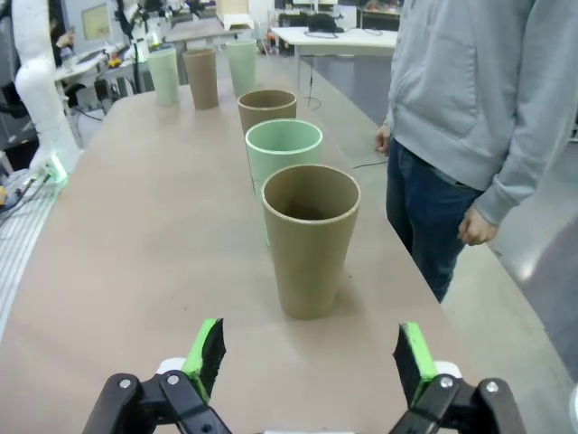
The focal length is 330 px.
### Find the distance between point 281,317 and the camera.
372 mm

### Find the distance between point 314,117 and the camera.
799 mm

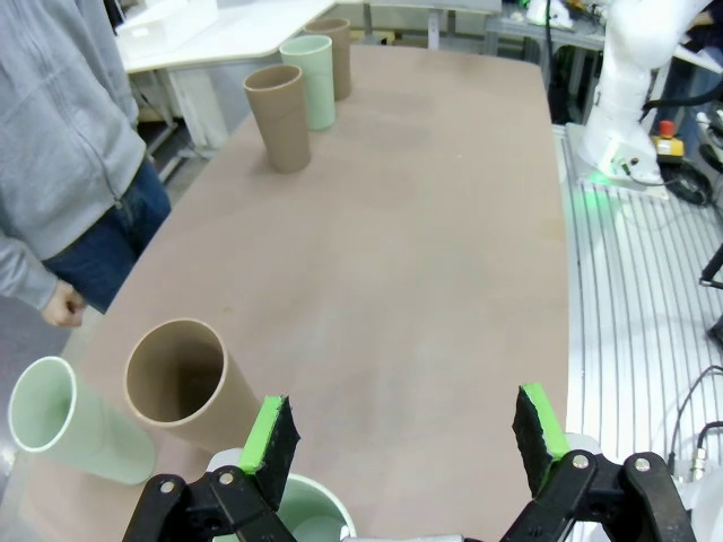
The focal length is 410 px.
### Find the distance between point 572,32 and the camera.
1498 mm

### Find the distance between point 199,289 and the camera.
516 mm

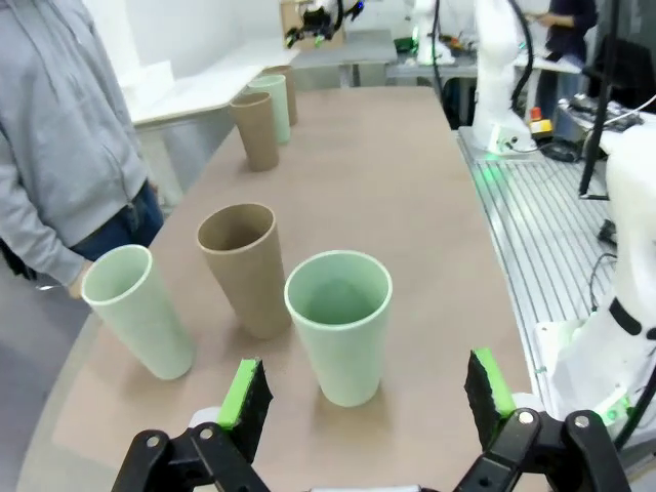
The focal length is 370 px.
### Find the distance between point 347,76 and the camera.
2179 mm

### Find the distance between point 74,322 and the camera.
1812 mm

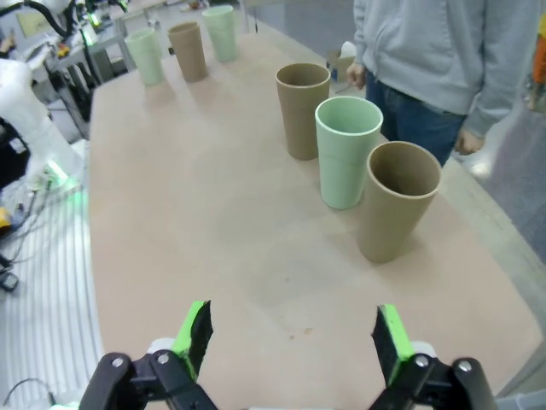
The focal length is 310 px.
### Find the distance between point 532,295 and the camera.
1204 mm

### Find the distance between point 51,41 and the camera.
1980 mm

